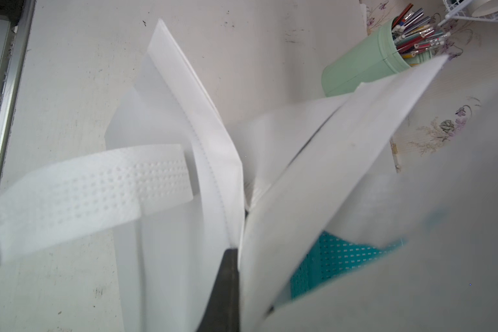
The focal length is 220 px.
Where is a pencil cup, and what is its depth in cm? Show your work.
Location: (372, 61)
Edges: (321, 76), (395, 46)
Apparent size = √((395 − 321)² + (76 − 46)²) = 80 px
Actual size ≈ 14.7 cm
Distance = focal length × actual size / apparent size = 220 × 14.7 / 80 = 40.4 cm
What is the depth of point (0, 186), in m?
0.254
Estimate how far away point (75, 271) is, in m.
0.260
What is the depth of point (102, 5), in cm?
34.8
